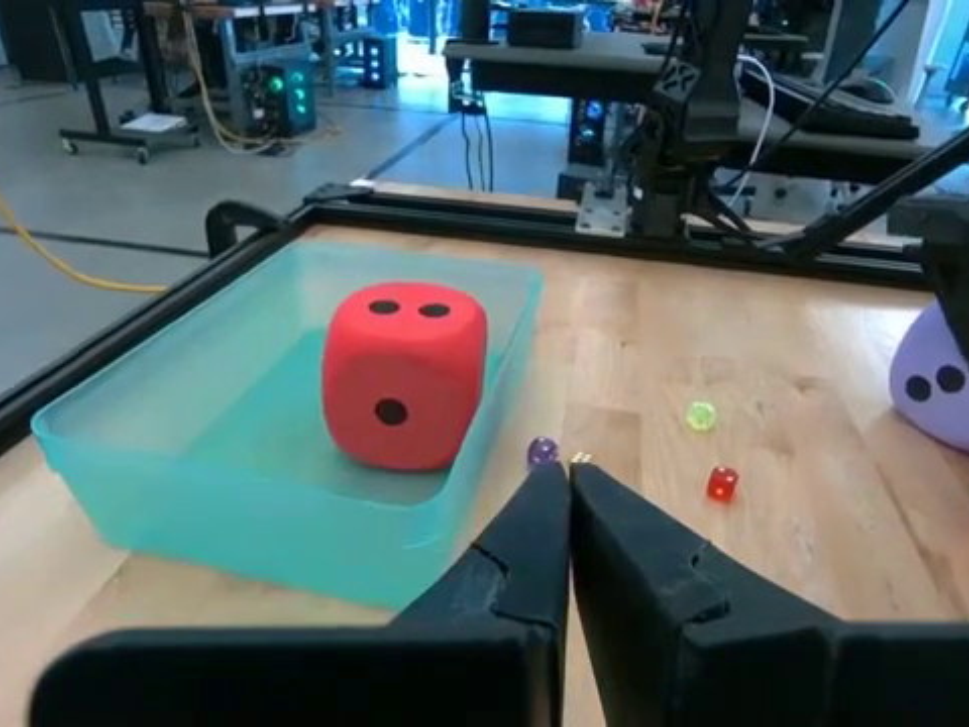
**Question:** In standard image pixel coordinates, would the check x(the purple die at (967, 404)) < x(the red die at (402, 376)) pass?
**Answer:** No.

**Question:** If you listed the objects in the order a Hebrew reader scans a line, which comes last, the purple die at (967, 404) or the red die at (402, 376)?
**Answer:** The red die.

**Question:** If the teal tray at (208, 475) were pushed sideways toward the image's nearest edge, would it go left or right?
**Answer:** Left.

